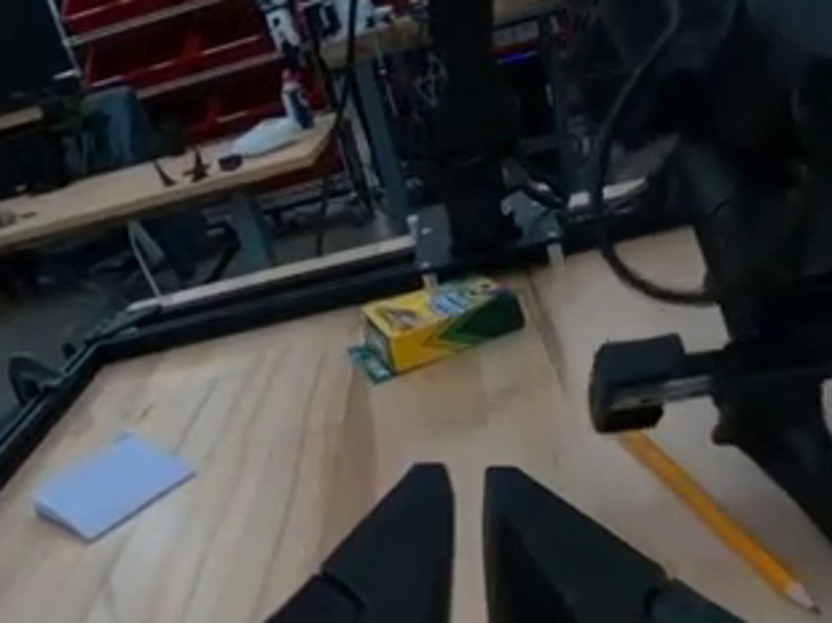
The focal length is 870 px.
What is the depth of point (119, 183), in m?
2.687
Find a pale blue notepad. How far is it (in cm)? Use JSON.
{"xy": [100, 492], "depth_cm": 56.4}
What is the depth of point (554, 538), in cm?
8.3
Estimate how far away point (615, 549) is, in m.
0.080
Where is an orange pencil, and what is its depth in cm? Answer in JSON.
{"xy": [755, 559], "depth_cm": 34.2}
